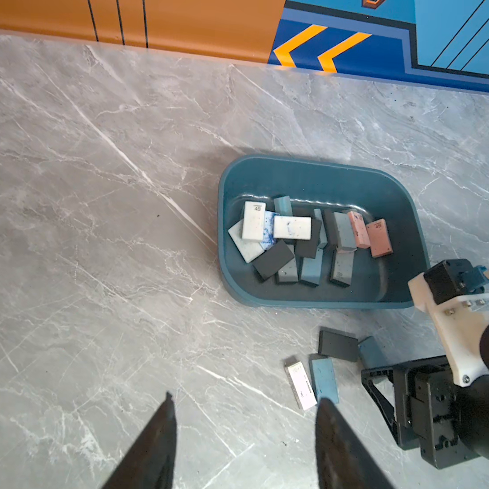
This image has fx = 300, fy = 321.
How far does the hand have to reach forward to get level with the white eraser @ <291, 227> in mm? 262
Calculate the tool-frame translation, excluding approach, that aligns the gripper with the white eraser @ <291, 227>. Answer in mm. 51 to the right / 53 down
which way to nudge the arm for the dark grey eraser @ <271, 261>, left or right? right
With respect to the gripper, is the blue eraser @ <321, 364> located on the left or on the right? right
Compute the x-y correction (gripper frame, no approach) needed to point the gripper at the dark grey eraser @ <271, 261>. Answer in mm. 27 to the right / 84 down
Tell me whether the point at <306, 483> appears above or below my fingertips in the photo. below
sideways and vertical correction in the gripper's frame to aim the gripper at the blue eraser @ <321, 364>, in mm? 81 to the right / 170 down
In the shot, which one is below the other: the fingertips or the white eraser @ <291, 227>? the fingertips
